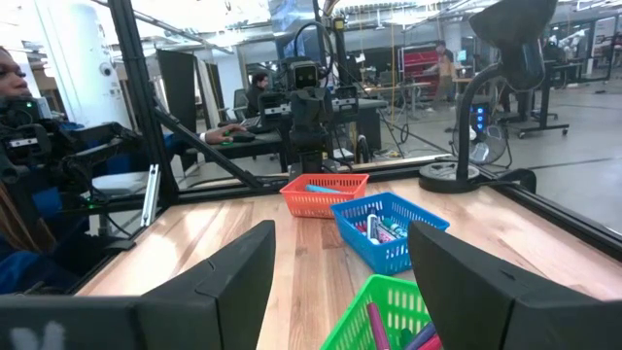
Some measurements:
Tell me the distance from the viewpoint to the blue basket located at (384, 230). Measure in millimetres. Estimated at 463mm.
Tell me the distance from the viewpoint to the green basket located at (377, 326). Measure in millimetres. Estimated at 263mm.
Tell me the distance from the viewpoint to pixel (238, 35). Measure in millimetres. Estimated at 4225mm.
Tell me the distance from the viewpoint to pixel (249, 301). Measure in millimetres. Estimated at 77mm.
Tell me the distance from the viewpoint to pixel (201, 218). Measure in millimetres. Estimated at 671mm.
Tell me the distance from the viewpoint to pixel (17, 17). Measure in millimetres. Estimated at 3525mm.
